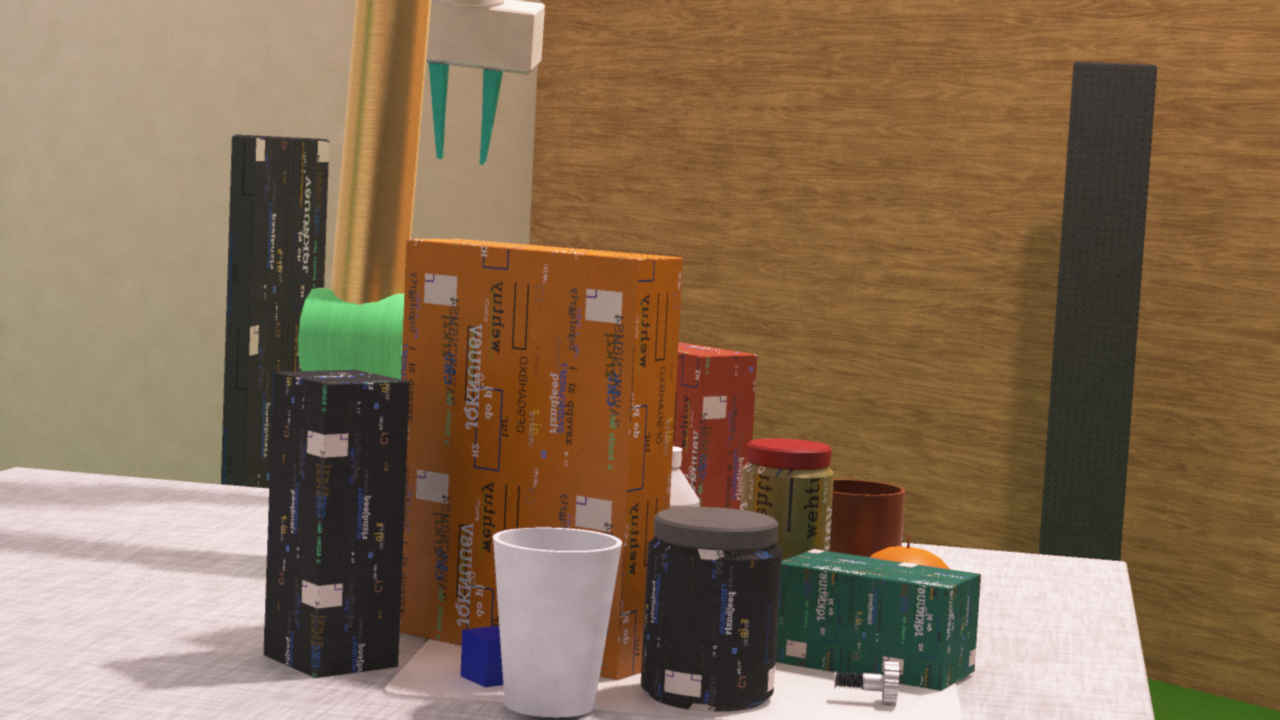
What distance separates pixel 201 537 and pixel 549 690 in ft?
2.10

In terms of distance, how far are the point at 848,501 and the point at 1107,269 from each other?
7.757ft

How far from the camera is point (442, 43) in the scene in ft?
6.44

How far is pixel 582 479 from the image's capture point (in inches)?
56.43

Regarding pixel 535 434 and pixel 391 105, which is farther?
pixel 391 105

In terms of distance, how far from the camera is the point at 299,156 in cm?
343.2

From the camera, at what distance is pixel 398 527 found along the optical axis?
1.43m

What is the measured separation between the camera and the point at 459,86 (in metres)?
5.40

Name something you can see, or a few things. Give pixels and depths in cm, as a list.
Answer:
- bolt [874, 682]: 139.4 cm

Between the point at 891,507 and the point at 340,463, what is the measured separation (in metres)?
0.48

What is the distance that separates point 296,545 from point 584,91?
4109 mm

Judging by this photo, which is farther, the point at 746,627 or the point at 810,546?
the point at 810,546

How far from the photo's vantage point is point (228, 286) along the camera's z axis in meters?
3.27

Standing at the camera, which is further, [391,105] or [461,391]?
[391,105]

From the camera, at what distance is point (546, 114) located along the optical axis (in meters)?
5.55

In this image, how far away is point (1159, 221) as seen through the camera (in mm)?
4212

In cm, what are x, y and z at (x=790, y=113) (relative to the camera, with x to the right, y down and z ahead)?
(35.4, -58.0, 492.3)

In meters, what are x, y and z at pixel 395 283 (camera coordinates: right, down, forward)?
(-0.202, -0.063, 1.729)
